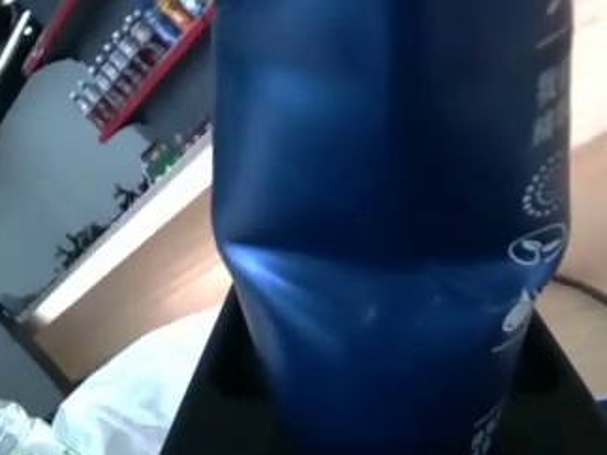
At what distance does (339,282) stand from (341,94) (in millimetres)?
17

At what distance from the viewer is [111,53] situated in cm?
214.7

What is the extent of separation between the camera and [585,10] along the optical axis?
0.36 m

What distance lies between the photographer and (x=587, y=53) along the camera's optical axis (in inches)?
14.78

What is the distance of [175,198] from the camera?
0.43 meters

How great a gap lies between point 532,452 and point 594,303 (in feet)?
0.85

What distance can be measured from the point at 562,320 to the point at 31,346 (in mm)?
461

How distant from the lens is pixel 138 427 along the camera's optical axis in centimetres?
40.8

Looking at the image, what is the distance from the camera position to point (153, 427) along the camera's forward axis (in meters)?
0.41

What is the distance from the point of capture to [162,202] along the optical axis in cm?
43.8

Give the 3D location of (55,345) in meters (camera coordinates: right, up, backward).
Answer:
(-0.278, -0.132, -0.695)

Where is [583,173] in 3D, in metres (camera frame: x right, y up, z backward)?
(0.177, 0.034, -0.387)

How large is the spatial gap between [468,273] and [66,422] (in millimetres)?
414

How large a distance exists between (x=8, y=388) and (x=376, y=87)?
0.63 meters

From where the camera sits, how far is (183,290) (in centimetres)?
66.5

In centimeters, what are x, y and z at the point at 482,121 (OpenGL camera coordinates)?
(1.5, 0.9, -5.0)

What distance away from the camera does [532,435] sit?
7.3 centimetres
